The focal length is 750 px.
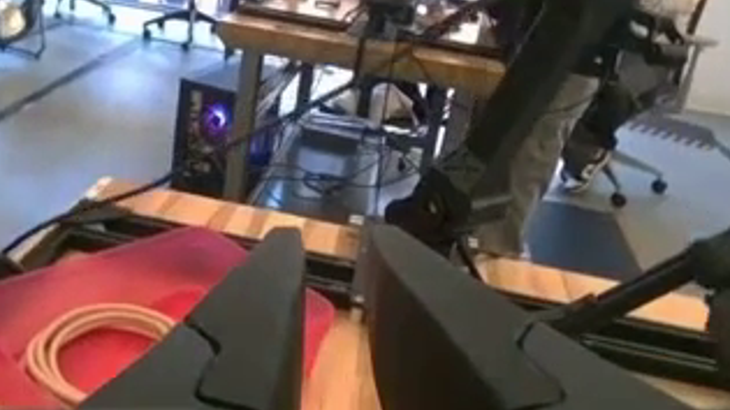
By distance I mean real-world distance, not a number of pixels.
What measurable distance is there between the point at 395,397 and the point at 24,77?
168.62 inches

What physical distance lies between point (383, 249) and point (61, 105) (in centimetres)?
386.7

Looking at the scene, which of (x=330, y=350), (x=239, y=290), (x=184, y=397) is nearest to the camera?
(x=184, y=397)

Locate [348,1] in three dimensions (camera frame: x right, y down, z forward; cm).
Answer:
(-5.4, -64.0, 232.1)

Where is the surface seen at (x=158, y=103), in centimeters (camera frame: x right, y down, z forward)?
(-110.9, -54.5, 390.4)

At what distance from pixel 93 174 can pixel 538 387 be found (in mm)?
3116

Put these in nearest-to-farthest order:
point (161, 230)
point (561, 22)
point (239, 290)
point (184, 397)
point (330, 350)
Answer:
point (184, 397) < point (239, 290) < point (561, 22) < point (330, 350) < point (161, 230)

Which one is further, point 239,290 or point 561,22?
point 561,22

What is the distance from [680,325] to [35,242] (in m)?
0.67

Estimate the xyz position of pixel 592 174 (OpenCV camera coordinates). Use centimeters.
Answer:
(108.2, -15.6, 379.7)

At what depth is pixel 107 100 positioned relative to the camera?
3.77 m

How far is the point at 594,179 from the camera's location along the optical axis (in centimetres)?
378.8

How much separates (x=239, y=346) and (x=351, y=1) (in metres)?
2.35

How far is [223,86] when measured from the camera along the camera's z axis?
2684 millimetres

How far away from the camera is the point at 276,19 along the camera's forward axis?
2.07 meters

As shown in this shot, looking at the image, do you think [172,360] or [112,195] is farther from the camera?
[112,195]

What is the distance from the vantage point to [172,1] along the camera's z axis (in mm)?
4724

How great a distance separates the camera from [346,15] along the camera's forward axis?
84.56 inches

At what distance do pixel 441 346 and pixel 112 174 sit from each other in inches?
122.56

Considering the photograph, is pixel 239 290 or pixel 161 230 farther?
pixel 161 230

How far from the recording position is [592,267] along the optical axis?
9.539 feet

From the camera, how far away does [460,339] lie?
0.07 metres

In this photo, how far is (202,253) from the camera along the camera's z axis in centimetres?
73.3
